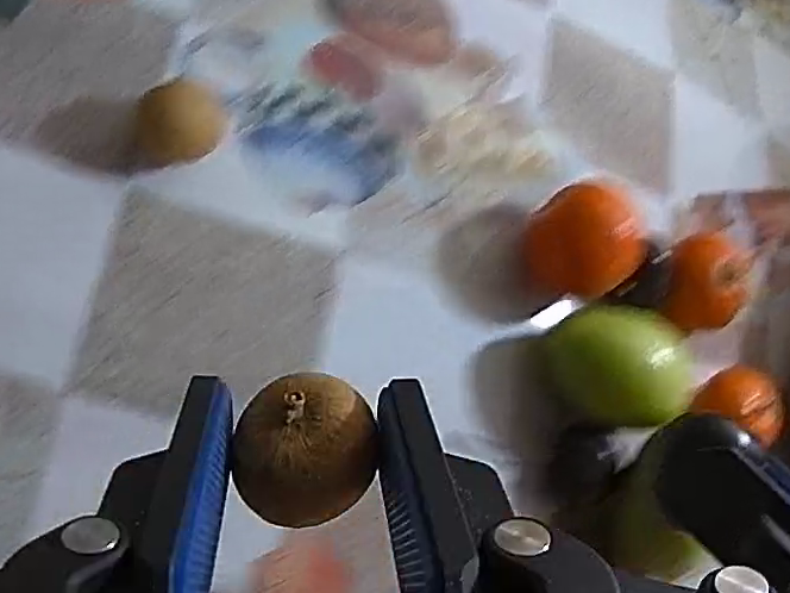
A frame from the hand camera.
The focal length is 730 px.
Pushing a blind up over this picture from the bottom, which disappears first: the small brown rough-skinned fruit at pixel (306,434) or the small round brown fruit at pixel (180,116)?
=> the small brown rough-skinned fruit
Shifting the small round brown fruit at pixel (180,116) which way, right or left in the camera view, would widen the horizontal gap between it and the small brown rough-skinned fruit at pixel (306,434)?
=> left
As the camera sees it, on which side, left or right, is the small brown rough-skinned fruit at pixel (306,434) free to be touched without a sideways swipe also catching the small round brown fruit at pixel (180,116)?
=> right
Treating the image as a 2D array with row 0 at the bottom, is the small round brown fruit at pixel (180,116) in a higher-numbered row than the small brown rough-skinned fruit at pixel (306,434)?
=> yes
